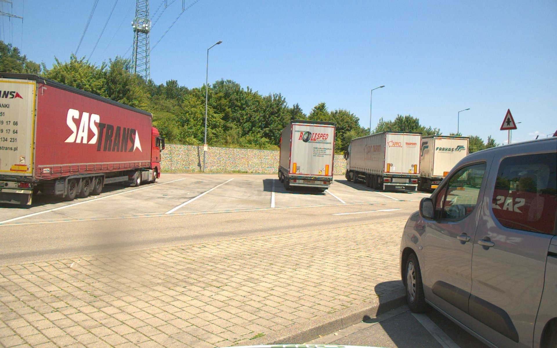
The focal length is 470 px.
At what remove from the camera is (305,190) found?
95.5ft

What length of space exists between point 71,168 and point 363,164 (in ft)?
85.4

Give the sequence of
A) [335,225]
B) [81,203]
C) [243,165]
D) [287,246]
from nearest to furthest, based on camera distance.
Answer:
[287,246], [335,225], [81,203], [243,165]

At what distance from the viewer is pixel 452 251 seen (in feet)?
14.0

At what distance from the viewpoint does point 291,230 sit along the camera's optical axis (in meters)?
11.4

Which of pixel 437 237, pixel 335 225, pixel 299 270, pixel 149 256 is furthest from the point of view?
pixel 335 225

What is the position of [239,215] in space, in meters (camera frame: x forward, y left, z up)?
(15.59, 1.45, -1.39)

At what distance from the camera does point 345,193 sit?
2901cm

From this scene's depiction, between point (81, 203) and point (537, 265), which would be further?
point (81, 203)

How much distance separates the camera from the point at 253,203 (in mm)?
20189

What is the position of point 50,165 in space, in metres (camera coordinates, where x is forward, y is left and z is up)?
(15.62, 7.74, 0.17)

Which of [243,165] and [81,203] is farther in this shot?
[243,165]

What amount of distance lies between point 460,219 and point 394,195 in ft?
83.2

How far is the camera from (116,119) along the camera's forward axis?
21710mm

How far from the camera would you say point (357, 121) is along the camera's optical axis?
73260 millimetres

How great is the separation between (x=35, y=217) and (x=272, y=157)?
142 feet

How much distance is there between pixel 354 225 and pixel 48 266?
23.8 feet

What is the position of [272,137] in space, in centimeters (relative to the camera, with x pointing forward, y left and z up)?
(5914, 136, 399)

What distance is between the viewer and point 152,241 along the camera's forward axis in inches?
369

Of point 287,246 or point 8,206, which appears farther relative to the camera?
point 8,206

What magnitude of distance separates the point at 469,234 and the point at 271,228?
822 centimetres

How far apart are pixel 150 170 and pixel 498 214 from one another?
2655cm

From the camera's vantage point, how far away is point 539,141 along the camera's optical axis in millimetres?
3347
